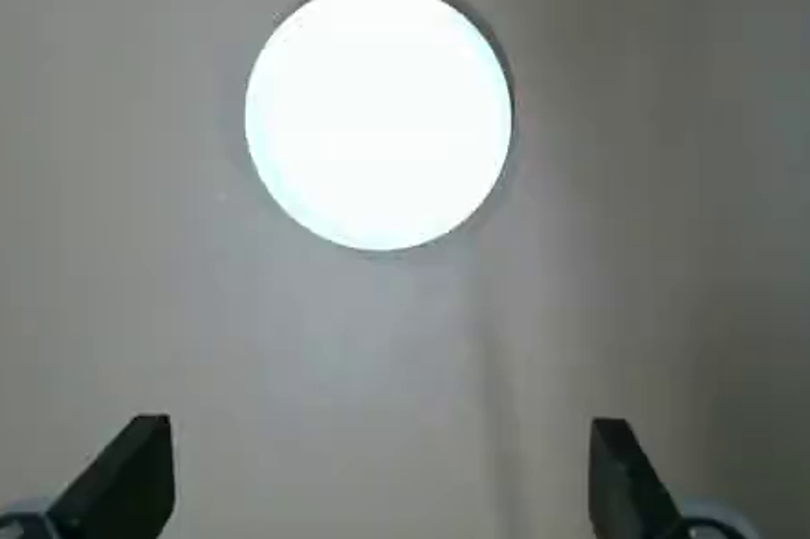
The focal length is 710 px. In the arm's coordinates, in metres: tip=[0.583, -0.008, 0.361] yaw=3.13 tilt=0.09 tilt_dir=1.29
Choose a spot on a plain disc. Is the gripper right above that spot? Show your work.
Plain disc: at (378, 116)
Where the gripper would land: (432, 162)
Offset right in the image ≈ -0.038 m
Offset up in the image ≈ 0.033 m
Image right, in the arm's axes = (cos(yaw), sin(yaw)) = (cos(3.13), sin(3.13)) = (-1.000, 0.012)
Image up, in the arm's axes = (-sin(yaw), cos(yaw)) = (-0.012, -1.000)
Move = offset right × image right + offset up × image up = -0.038 × (-1.000, 0.012) + 0.033 × (-0.012, -1.000) = (0.038, -0.033) m
Target = tip + move = (0.583, -0.008) + (0.038, -0.033) = (0.621, -0.041) m
Distance to move = √(0.038² + (-0.033)²) = 0.050 m
Lined up (within 0.02 m)? 0.050 ≥ 0.02, so no
